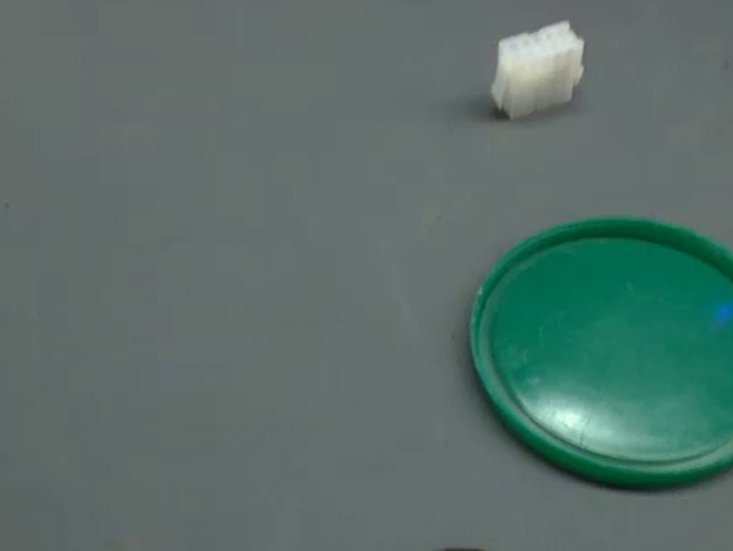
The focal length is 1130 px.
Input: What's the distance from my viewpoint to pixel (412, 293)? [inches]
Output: roughly 12.7 in
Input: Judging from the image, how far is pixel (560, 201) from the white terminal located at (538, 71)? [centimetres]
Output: roughly 4.4 cm
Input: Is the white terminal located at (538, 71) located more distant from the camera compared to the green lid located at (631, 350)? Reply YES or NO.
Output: YES
